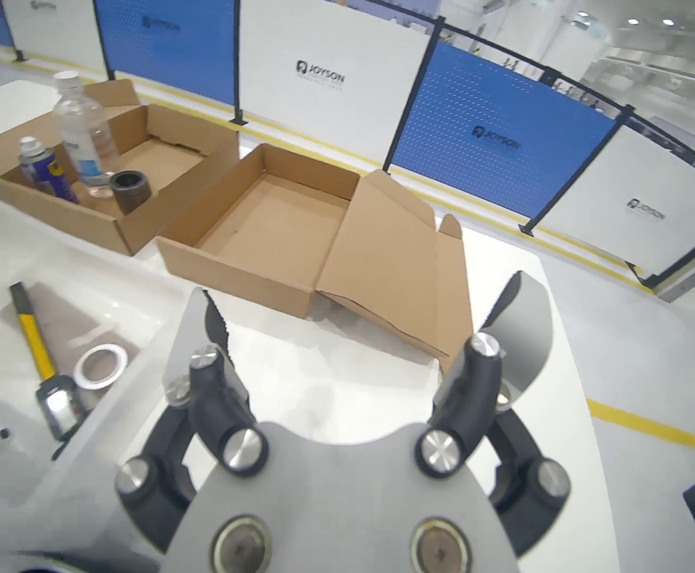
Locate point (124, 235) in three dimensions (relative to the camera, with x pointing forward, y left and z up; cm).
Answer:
(33.5, 30.0, 5.4)

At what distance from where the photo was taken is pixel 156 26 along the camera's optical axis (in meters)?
2.02

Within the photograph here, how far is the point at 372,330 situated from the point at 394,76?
2231 mm

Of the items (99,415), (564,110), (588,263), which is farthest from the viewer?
(588,263)

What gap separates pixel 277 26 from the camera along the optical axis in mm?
1880

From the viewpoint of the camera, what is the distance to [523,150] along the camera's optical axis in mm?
1981

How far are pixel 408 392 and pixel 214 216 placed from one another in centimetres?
40.2

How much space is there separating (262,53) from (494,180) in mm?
2213

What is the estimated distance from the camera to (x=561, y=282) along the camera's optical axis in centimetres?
188.5

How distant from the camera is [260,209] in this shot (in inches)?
19.01

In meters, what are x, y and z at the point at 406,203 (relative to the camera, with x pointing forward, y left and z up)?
(0.553, -0.127, 0.154)

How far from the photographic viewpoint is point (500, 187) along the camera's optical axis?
7.309 ft

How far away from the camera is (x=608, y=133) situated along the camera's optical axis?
67.58 inches

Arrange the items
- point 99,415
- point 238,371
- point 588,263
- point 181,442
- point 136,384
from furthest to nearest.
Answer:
1. point 588,263
2. point 238,371
3. point 136,384
4. point 99,415
5. point 181,442

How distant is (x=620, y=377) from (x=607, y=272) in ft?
3.95

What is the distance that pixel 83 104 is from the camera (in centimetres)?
32.0

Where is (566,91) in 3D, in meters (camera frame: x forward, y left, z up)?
(1.747, -1.588, 1.331)

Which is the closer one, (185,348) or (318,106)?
(185,348)

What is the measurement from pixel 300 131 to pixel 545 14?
232.1 centimetres

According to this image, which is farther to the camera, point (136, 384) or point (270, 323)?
point (270, 323)

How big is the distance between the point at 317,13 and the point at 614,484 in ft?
10.64

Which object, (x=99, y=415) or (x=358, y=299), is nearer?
(x=99, y=415)

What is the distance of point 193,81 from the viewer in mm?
2292
